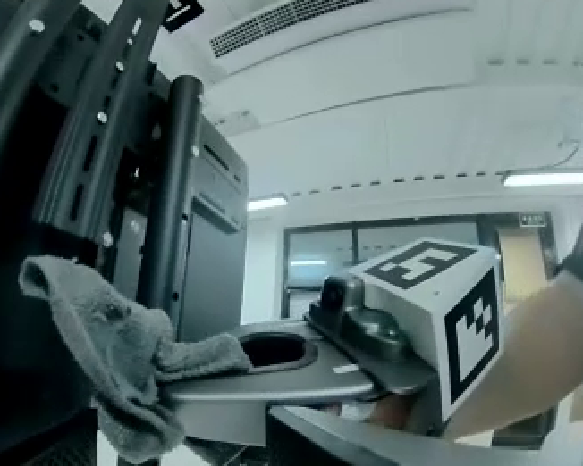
Depth to the spot at pixel (333, 188), please. [m]
3.784 m
From the viewpoint of this shot, is the spot at pixel (344, 300) under 0.32 m away?
yes
Please tell me the depth of the spot at pixel (376, 327) as seen from the camera. [m]
0.141 m
How distant is the spot at pixel (344, 300) from the spot at pixel (417, 307)? [m]
0.045 m
Is the spot at pixel (197, 259) farther from the camera than the spot at pixel (263, 315), or is it the other way around?
the spot at pixel (263, 315)
what's the real distance the spot at pixel (263, 315) to the spot at pixel (333, 188)
[m]
1.966 m
Please report the distance between the lens and the spot at pixel (279, 282). [m]
3.919 m
Depth to the spot at pixel (417, 307), please. [m]
0.129 m
